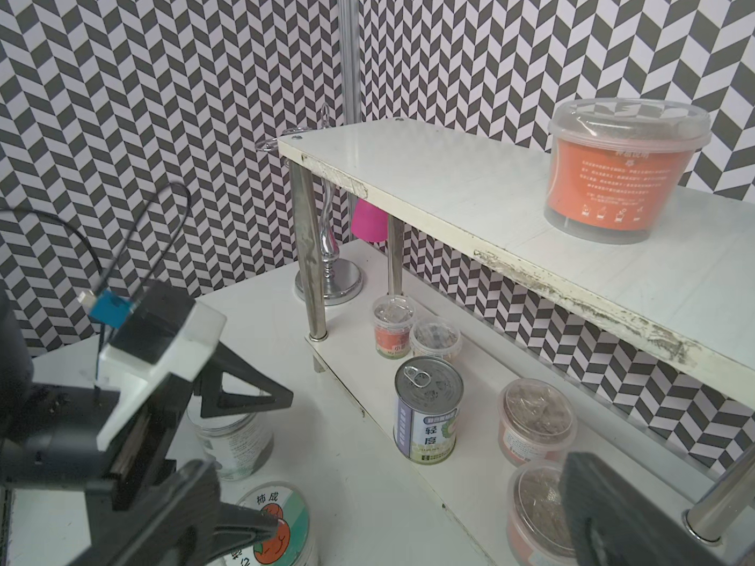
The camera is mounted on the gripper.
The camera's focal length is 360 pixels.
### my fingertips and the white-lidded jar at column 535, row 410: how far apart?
0.353 meters

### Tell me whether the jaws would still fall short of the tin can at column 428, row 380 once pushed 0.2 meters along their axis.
yes

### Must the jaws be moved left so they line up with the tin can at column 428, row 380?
no

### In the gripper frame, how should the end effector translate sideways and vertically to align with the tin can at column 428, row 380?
0.063 meters right / 0.196 meters down

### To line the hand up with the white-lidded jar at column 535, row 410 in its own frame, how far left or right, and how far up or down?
0.175 meters right / 0.215 meters down

